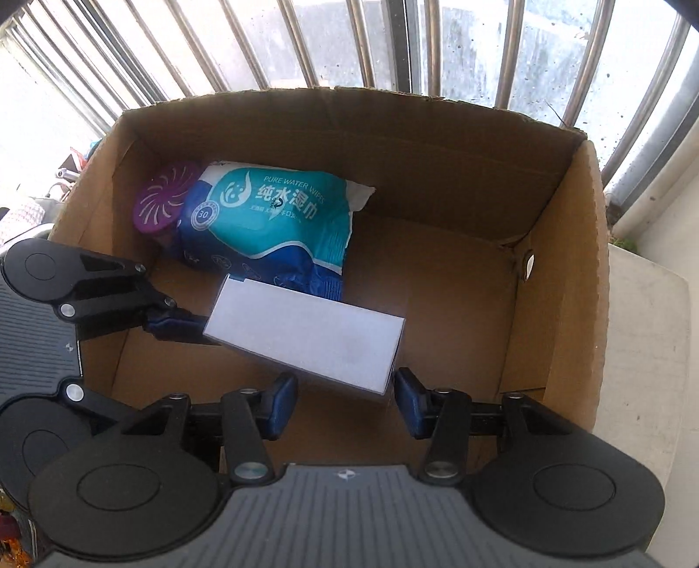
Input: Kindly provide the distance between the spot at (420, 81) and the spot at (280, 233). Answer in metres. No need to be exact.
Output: Roughly 0.51 metres.
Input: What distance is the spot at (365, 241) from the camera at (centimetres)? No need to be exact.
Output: Roughly 22 centimetres.
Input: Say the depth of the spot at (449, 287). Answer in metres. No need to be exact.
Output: Roughly 0.20 metres.
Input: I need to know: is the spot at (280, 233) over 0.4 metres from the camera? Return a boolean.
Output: False
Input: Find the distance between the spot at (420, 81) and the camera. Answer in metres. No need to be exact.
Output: Roughly 0.49 metres.
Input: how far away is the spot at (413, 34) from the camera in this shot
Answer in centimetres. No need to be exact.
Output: Roughly 39 centimetres.
